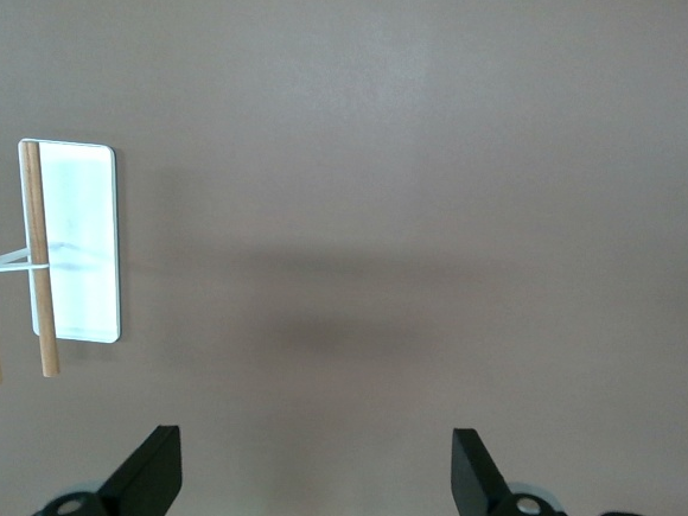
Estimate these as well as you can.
What's the z-distance of point column 466, row 96 from the camera in millimeters?
=> 493 mm
Pick the farther one: point column 127, row 161 or point column 250, row 482.
=> point column 250, row 482
how far is point column 70, row 274 from point column 108, row 170 in real life
Measure in millimeters.
=> 140 mm
How distant is point column 250, row 482 from point column 58, row 292 in millimeters?
=> 352 mm
how far is point column 127, row 161 from point column 466, row 96 in real life
Measure in millimeters.
=> 385 mm
What depth would a depth sensor at the camera report for point column 108, row 170 in millimeters?
=> 523 mm
In this picture, how far from the camera is point column 70, row 274 in millimeters?
=> 556 mm
